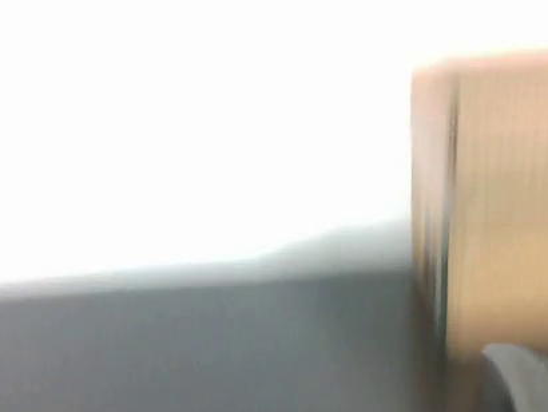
camera to the surface at (170, 197) distance pls
Options: 0.627 m | 0.907 m
0.627 m
The surface at (424, 281) or the box @ (541, 183), which one's closer?
Options: the surface at (424, 281) | the box @ (541, 183)
the box @ (541, 183)
Find the distance between the surface at (448, 34) and the camera.
Options: 0.580 m | 0.332 m
0.580 m
Identify whichever of the surface at (406, 266) and the surface at (249, 385) lies farther from the camera.
Options: the surface at (249, 385) | the surface at (406, 266)
the surface at (406, 266)
